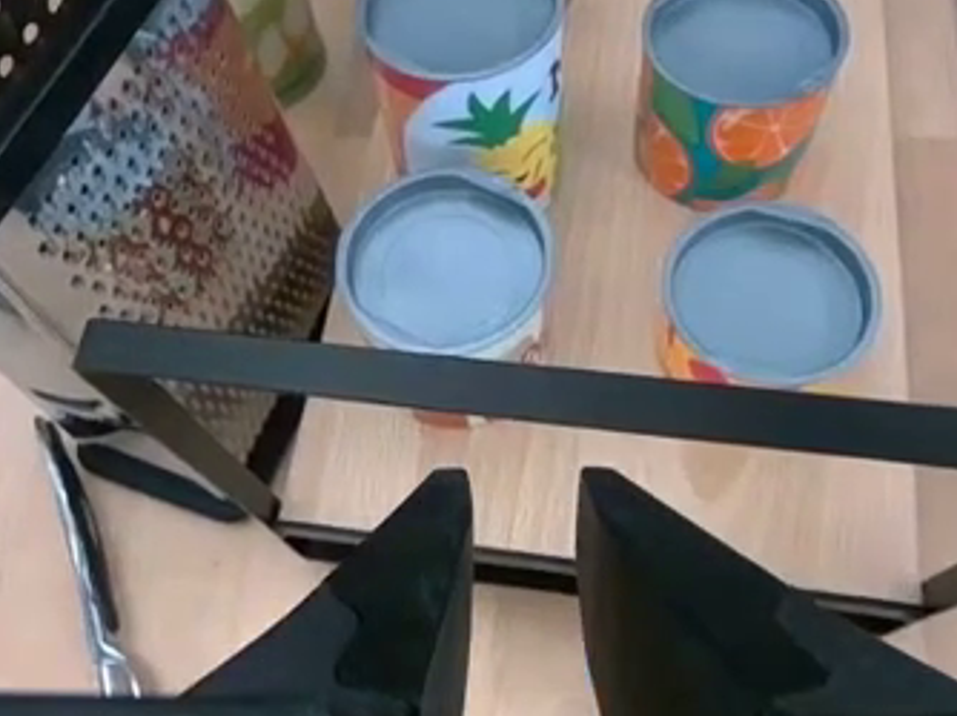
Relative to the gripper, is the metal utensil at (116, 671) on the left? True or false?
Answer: true
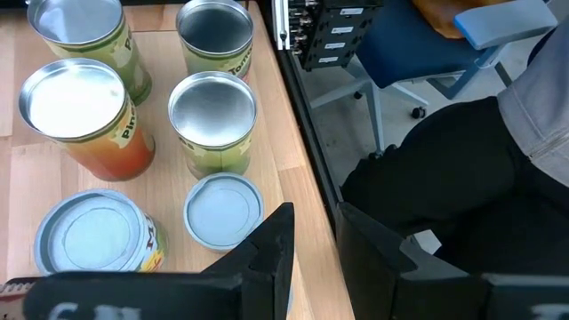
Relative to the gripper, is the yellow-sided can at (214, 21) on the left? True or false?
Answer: true
